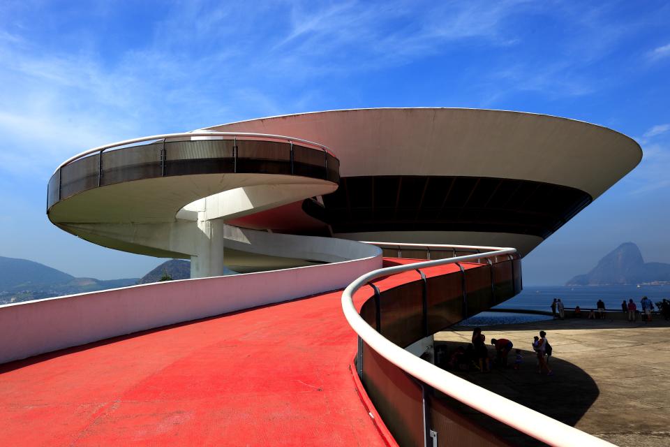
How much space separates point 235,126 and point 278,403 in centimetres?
2518

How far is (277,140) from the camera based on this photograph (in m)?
18.2

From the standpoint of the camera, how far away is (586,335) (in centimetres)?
2516

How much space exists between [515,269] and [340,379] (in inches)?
536

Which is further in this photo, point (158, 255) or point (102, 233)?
point (158, 255)

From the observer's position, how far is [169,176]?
1647 centimetres

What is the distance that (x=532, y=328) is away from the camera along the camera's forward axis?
100ft

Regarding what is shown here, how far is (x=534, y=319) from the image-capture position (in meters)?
38.1

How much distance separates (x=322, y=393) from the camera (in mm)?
4836

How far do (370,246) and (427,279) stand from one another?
1135 cm

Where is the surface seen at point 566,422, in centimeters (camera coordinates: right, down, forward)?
(609, 523, 1290)

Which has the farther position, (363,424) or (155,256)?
(155,256)

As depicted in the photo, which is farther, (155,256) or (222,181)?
(155,256)

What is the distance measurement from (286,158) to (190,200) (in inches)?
179

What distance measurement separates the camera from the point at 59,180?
1881 cm

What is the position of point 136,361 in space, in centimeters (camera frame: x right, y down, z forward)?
(-275, 191, 679)

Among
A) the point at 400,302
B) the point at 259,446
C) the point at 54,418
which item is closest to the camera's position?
the point at 259,446

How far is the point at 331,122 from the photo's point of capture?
2600 cm

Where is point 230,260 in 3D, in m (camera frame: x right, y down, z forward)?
(-7.95, 2.85, 37.34)

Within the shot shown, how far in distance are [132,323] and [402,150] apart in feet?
66.6

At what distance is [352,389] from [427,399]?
2448mm

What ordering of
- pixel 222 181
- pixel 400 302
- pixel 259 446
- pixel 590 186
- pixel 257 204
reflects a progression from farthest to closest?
pixel 590 186 → pixel 257 204 → pixel 222 181 → pixel 400 302 → pixel 259 446

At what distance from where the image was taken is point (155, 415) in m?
4.46
